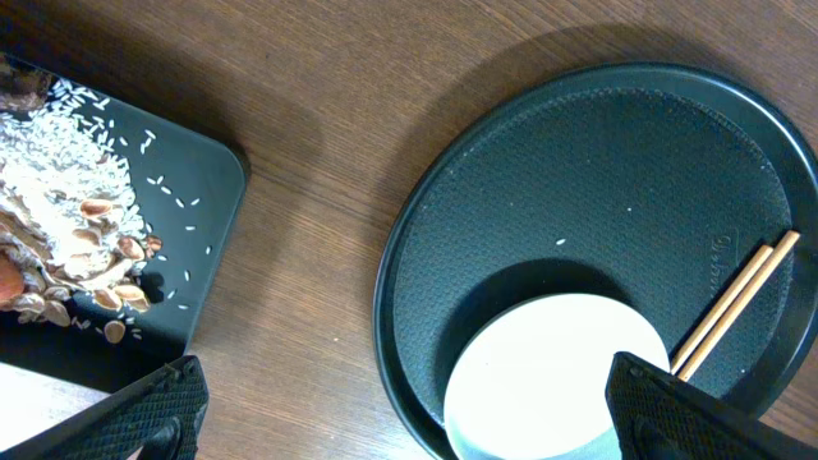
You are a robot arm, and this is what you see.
The wooden chopstick located at 787,242 sits 33 centimetres from the camera.
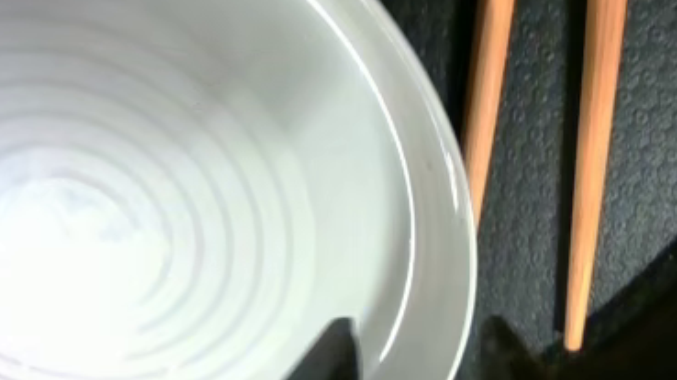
The white plate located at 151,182 sits 14 centimetres from the camera.
